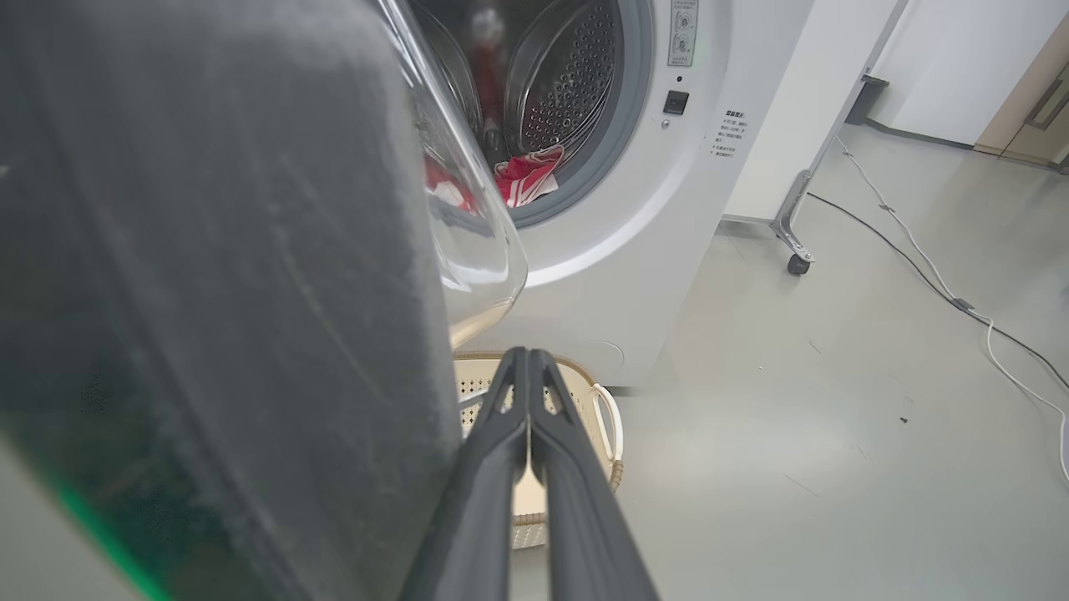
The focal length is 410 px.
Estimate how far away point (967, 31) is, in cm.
213.9
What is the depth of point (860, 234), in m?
1.375
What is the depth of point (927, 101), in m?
2.450
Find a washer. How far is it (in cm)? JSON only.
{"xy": [614, 232], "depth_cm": 49.9}
